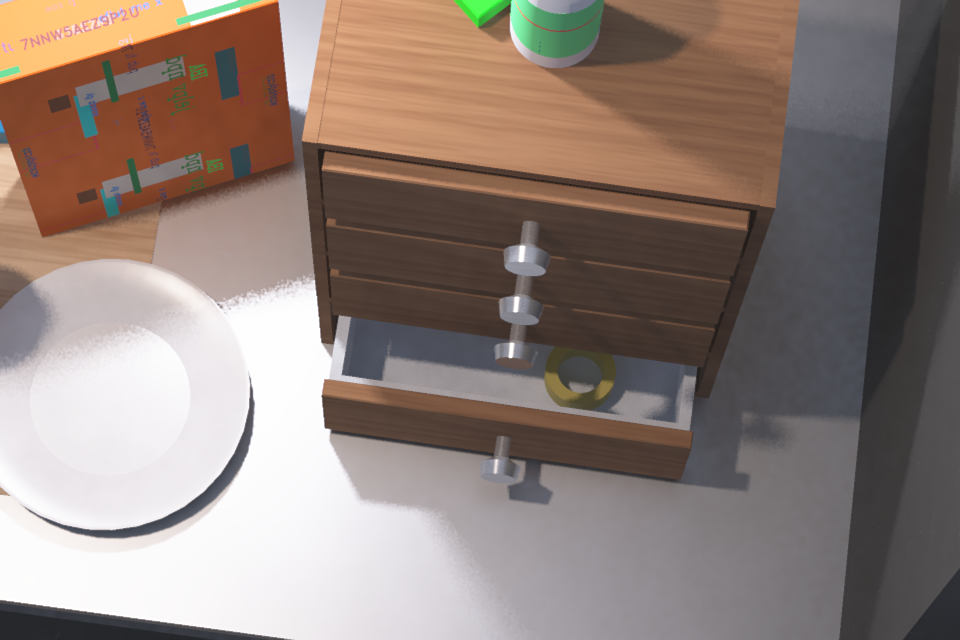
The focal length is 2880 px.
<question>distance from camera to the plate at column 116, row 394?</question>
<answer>I'd estimate 2.0 meters.</answer>
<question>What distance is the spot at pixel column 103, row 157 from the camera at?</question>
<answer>Depth: 1.9 meters.</answer>
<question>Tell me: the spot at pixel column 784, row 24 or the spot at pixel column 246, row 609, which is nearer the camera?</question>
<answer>The spot at pixel column 784, row 24 is closer.</answer>
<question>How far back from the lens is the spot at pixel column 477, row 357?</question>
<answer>Approximately 2.0 meters.</answer>
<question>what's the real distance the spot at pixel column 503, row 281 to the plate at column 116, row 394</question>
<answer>Roughly 0.3 meters in a straight line.</answer>
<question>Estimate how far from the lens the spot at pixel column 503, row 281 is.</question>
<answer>It's 1.8 meters away.</answer>
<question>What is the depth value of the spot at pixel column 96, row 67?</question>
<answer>The spot at pixel column 96, row 67 sits about 1.8 meters away.</answer>
